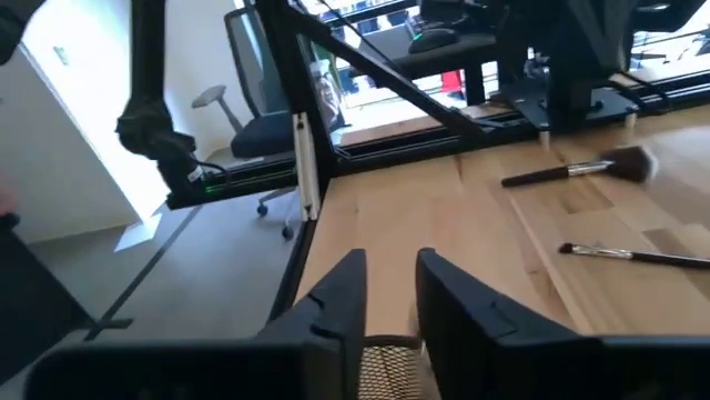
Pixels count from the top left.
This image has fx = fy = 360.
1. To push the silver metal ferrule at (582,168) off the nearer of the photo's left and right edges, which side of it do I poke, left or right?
Left
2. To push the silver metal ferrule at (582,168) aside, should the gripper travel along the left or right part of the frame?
Right
